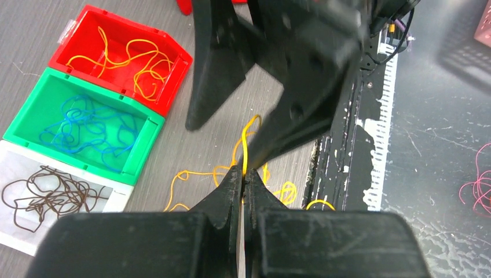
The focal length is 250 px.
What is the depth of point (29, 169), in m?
0.391
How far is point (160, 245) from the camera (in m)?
0.032
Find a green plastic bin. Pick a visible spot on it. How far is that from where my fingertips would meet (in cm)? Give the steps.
Where the fingertips would meet: at (241, 170), depth ≈ 14.9 cm
Green plastic bin: at (58, 86), depth ≈ 39.4 cm
Forward = object depth − fingertip depth = 39.4 − 14.9 = 24.5 cm
Right of the fingertips ≈ -29.5 cm
Down from the fingertips ≈ -10.4 cm
Total distance = √(forward² + right² + down²) = √(24.5² + (-29.5)² + (-10.4)²) = 39.7 cm
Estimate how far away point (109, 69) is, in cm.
45.7
